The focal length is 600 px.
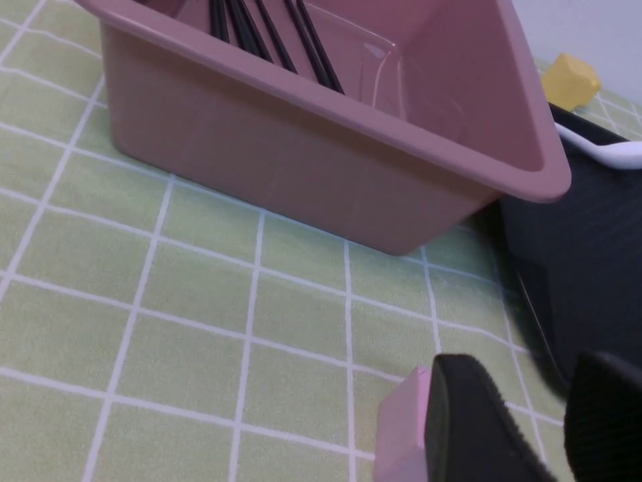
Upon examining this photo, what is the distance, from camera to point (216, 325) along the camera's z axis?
240 millimetres

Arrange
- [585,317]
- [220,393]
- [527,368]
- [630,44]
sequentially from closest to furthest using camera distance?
[220,393] < [527,368] < [585,317] < [630,44]

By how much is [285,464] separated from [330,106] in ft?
0.428

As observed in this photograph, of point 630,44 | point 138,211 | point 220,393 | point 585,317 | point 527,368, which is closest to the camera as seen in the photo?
point 220,393

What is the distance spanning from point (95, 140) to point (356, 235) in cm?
13.2

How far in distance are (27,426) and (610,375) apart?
0.165 metres

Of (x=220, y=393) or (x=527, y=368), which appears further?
(x=527, y=368)

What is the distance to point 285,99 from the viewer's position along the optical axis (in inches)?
8.66

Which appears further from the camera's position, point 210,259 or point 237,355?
point 210,259

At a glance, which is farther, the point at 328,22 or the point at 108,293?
the point at 328,22

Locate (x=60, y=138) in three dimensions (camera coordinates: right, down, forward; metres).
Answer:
(-0.116, -0.046, 0.266)

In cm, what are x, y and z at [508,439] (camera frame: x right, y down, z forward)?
(2.6, 2.7, 8.5)

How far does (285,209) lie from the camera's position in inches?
11.51

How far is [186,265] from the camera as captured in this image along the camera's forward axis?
252 mm

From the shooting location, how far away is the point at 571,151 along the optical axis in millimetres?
483

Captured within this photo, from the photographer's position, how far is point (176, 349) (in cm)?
22.5

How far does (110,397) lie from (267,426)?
0.058 meters

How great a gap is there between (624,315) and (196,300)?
26.2cm

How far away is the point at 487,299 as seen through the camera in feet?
1.067

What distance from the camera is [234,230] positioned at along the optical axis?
27.7cm

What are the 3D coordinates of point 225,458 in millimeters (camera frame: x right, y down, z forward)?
(-33, 75, 206)

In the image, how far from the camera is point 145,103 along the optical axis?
24.5 centimetres

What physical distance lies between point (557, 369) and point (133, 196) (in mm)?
210
